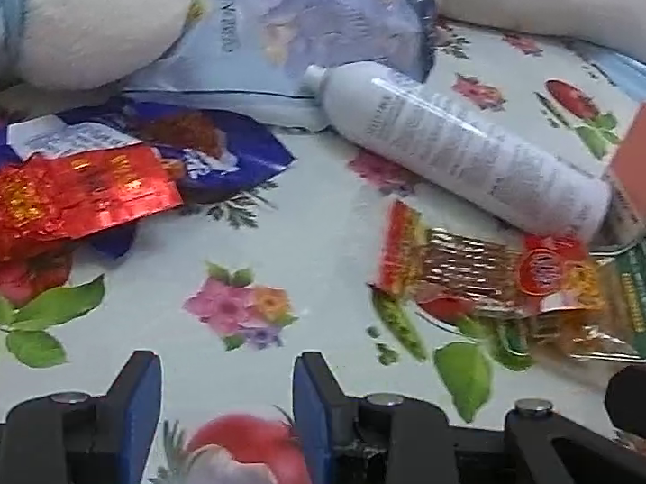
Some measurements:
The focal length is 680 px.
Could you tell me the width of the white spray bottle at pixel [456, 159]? 5.8 centimeters
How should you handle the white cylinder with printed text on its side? Grip it gently around its body, without crushing it.
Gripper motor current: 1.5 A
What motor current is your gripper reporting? The gripper motor current is 1.5 A.
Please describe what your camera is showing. A gripper's two jaws reach over a surface with a floral and vegetable print, where shiny snack packets, a white canister and a pale blue bag are lying.
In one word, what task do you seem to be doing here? Grasping
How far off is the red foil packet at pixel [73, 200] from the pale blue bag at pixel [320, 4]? 24.4 centimeters
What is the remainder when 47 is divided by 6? The remainder is 5.
